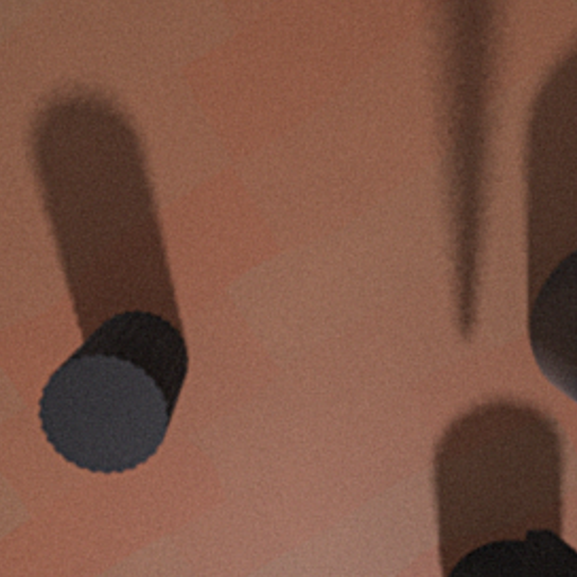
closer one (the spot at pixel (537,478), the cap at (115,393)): The cap at (115,393).
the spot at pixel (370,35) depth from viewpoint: 0.110 metres.
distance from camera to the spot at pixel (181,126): 0.111 metres.
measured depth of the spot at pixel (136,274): 0.116 metres.
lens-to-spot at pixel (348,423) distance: 0.123 metres.
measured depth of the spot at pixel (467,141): 0.114 metres.
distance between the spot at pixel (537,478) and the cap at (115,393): 0.091 metres.
